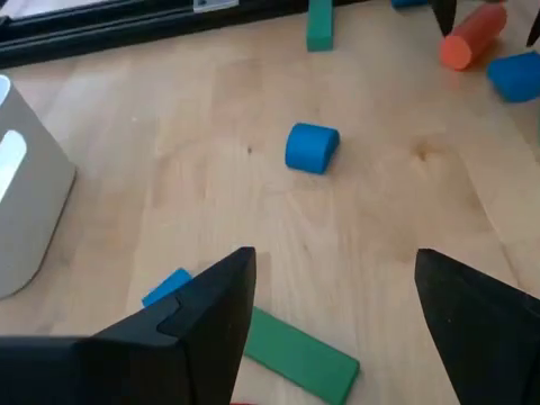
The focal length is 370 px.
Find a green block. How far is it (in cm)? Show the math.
Position in the image: (320, 369)
Opposite edges: (287, 378), (309, 336)
Apparent size = √((309 - 287)² + (378 - 336)²) = 47 px
Real size ≈ 2.3 cm
Depth = focal length · real size / apparent size = 370 · 2.3 / 47 = 18.1 cm
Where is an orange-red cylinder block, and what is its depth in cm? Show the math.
Position in the image: (465, 44)
Opposite edges: (461, 22), (486, 47)
Apparent size = √((486 - 461)² + (47 - 22)²) = 35 px
Real size ≈ 3.0 cm
Depth = focal length · real size / apparent size = 370 · 3.0 / 35 = 31.7 cm
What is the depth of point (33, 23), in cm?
42.9
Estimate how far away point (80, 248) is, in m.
0.26
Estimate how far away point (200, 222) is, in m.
0.26
